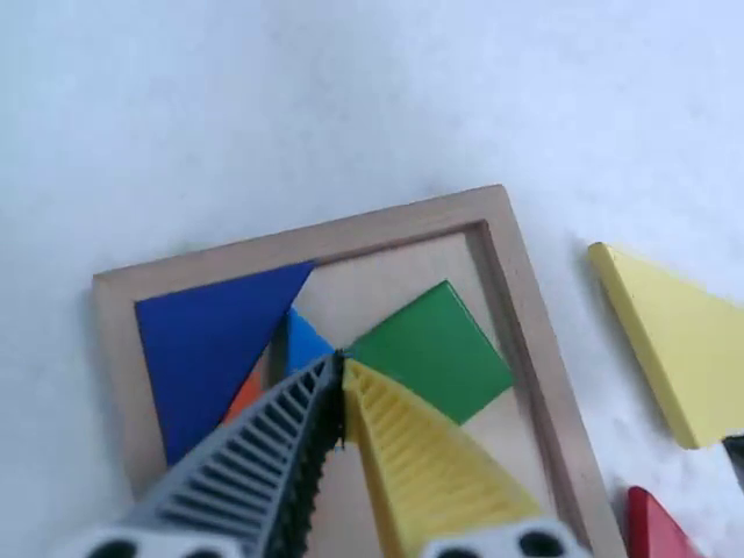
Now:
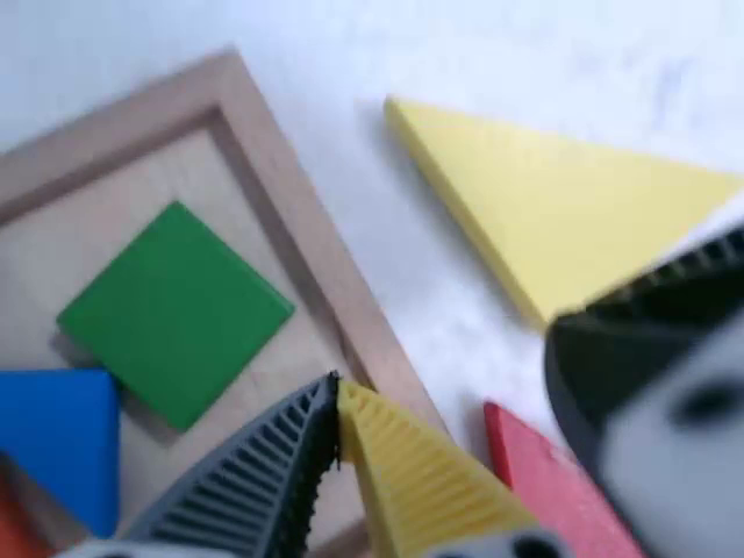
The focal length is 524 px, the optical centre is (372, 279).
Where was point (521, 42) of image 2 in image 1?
[686, 223]
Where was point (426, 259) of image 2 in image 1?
[601, 365]
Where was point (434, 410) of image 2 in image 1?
[602, 484]
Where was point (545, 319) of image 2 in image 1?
[692, 431]
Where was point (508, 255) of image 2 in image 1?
[671, 376]
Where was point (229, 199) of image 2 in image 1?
[473, 288]
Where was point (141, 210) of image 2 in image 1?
[410, 282]
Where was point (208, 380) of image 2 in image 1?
hidden
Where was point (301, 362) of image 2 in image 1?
[503, 422]
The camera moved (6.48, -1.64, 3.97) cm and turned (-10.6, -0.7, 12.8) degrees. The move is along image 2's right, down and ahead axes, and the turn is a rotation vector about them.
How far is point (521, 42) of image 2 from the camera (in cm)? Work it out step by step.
Match in image 1: (686, 223)
Lens distortion: small
Corrected for the turn = (686, 223) rotated by (10.6, 0.7, -12.8) degrees = (679, 47)
Shift in x = 679 - 521 = 158 px
Pixels from centre = 679 - 372 = 307 px
Depth = (focal length · move right - pixels from centre · move ahead) / shift = (524 · 6.48 - 307 · 3.97) / 158 = (3395.52 - 1218.79) / 158 = 2176.73 / 158 = 13.8 cm
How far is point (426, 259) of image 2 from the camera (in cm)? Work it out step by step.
Match in image 1: (601, 365)
Lens distortion: small
Corrected for the turn = (601, 365) rotated by (10.6, 0.7, -12.8) degrees = (610, 215)
Shift in x = 610 - 426 = 184 px
Pixels from centre = 610 - 372 = 238 px
Depth = (focal length · move right - pixels from centre · move ahead) / shift = (524 · 6.48 - 238 · 3.97) / 184 = (3395.52 - 944.86) / 184 = 2450.66 / 184 = 13.3 cm
